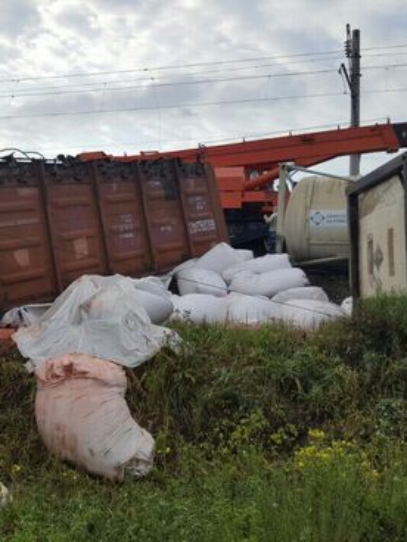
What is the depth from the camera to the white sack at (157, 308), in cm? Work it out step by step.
Edges: (139, 303), (172, 303)
Actual size parallel to the image plane ≈ 27.4 cm
Size in pixels = 172 - 139 = 33 px
Focal length ≈ 780 px
Distance = focal length * actual size / size in pixels = 780 * 27.4 / 33 = 647.6 cm
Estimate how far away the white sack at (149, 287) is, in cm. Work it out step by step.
Edges: (133, 281), (169, 291)
Actual size parallel to the image plane ≈ 33.0 cm
Size in pixels = sqrt((169 - 133)^2 + (291 - 281)^2) = 37 px
Distance = focal length * actual size / size in pixels = 780 * 33.0 / 37 = 695.7 cm
